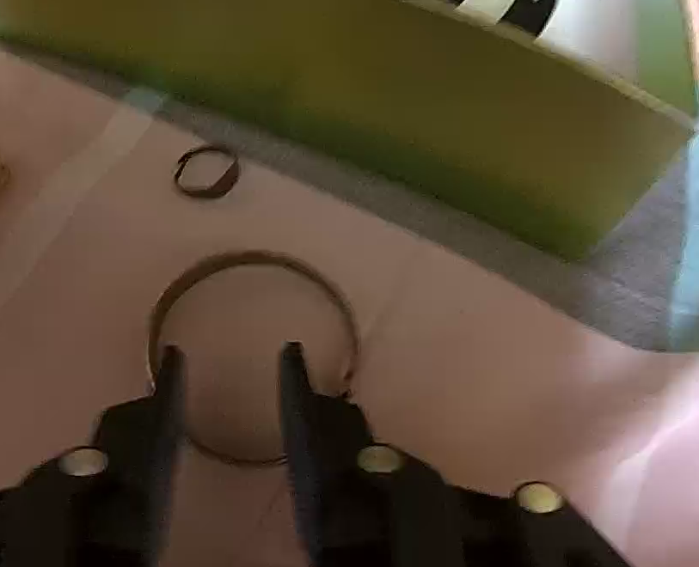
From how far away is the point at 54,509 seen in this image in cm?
6.1

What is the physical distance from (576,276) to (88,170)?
0.545ft

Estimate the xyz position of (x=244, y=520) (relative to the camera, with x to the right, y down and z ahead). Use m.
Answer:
(-0.024, 0.062, 0.127)

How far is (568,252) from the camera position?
0.524 feet

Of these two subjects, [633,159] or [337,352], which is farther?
[337,352]

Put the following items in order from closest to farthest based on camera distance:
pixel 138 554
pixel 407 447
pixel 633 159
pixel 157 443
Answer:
pixel 138 554 < pixel 157 443 < pixel 633 159 < pixel 407 447

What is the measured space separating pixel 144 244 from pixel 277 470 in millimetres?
78

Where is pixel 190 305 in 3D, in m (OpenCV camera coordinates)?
(-0.045, 0.007, 0.147)

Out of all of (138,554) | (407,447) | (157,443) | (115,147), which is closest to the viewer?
(138,554)

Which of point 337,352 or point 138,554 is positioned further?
point 337,352

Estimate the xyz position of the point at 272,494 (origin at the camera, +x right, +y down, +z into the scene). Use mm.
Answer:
(-18, 56, 130)

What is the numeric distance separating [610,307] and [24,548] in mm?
168

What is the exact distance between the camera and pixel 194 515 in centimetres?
12.6

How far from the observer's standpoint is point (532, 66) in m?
0.107

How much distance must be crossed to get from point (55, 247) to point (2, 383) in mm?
47

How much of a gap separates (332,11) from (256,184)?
6.5 centimetres

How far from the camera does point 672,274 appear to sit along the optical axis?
16.8 cm

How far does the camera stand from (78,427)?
0.425 feet

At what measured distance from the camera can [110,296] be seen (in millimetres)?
145

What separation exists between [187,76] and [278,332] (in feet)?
0.294

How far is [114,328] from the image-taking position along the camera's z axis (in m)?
0.142

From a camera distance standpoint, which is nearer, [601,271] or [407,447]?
[407,447]

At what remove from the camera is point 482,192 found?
15.3cm
